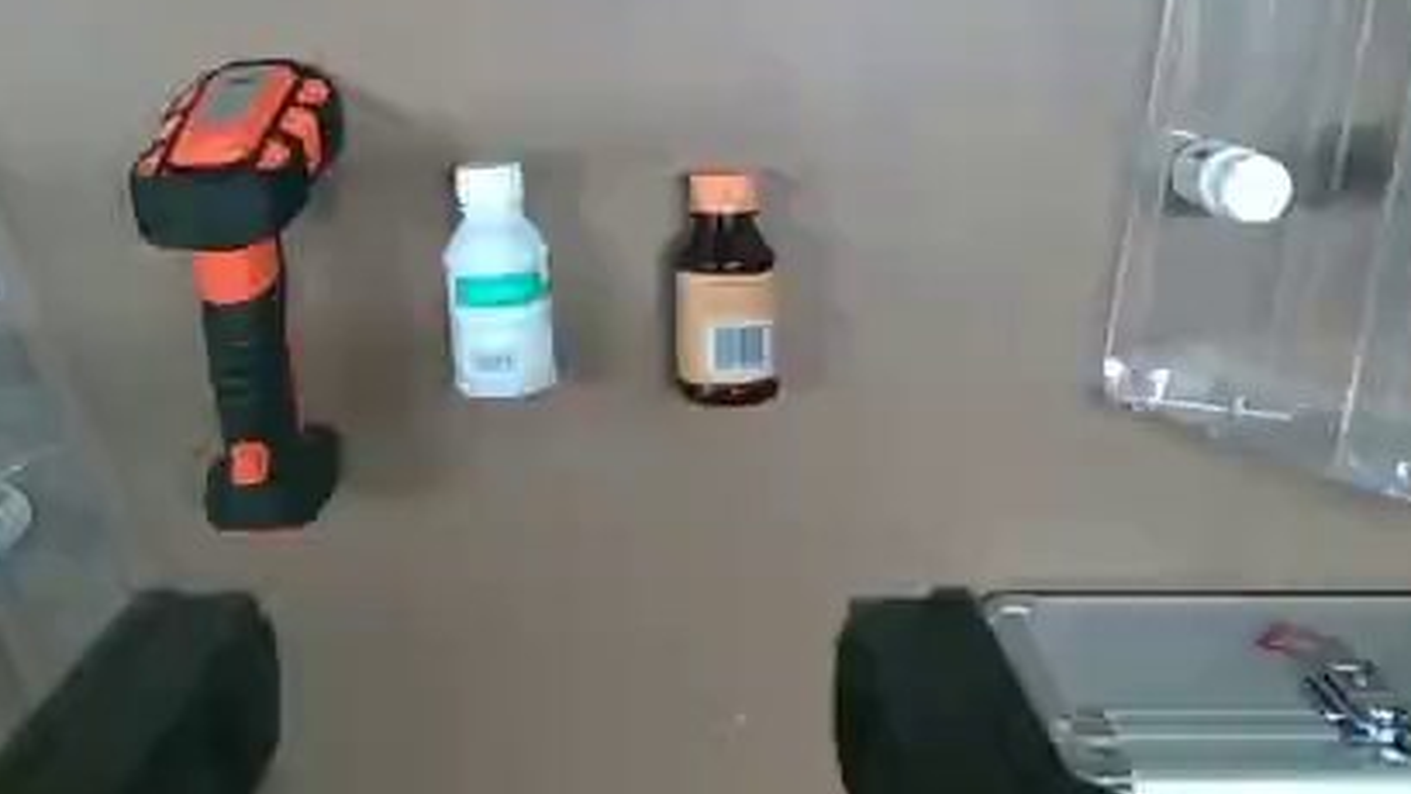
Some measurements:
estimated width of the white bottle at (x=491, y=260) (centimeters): 4.3
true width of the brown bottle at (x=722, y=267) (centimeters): 4.1
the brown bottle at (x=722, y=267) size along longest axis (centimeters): 9.8
